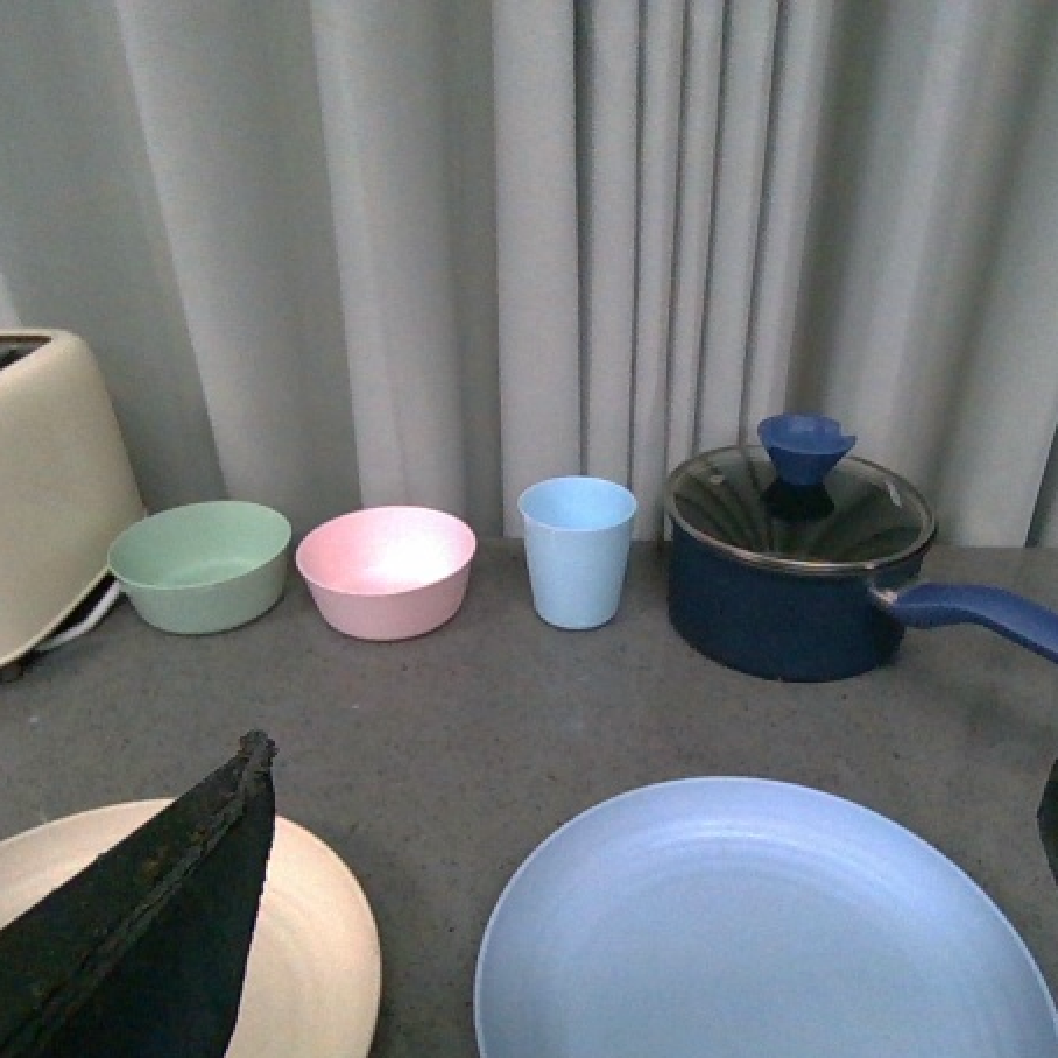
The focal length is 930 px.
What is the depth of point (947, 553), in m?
0.720
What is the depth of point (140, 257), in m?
0.650
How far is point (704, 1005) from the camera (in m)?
0.376
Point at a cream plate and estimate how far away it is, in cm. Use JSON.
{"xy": [306, 944], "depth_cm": 38.4}
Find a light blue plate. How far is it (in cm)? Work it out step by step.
Pixel: (760, 956)
Endpoints: (481, 947), (1026, 947)
Span in the image = 1026 - 481 = 545 px
Actual span ~ 22.3 cm
Depth = focal length * actual span / span in the image = 930 * 22.3 / 545 = 38.1 cm
